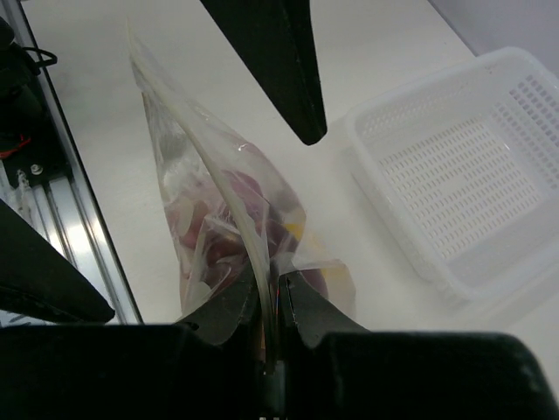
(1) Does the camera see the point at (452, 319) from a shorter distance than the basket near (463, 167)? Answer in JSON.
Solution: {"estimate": true}
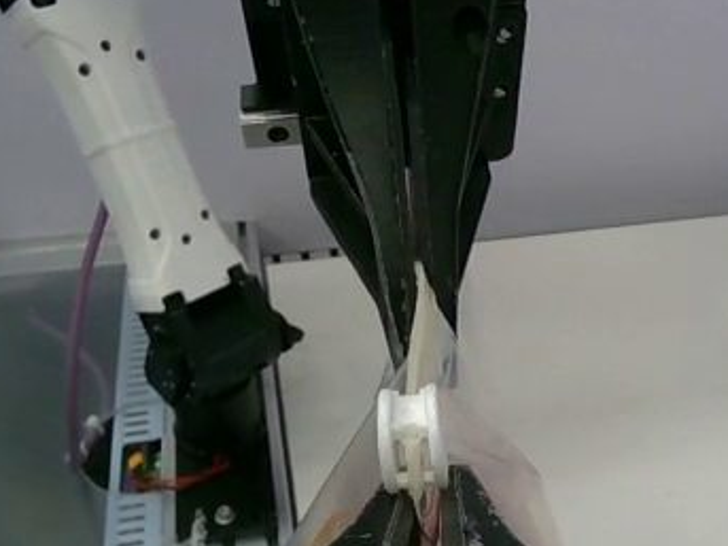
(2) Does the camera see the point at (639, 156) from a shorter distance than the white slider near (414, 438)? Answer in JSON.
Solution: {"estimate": false}
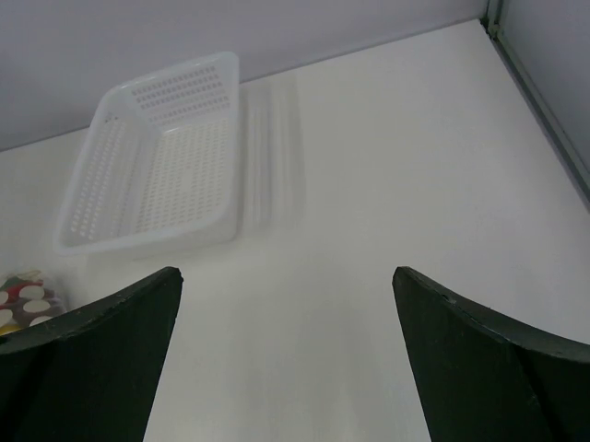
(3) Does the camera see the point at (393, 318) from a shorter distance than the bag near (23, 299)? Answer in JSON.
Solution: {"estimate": true}
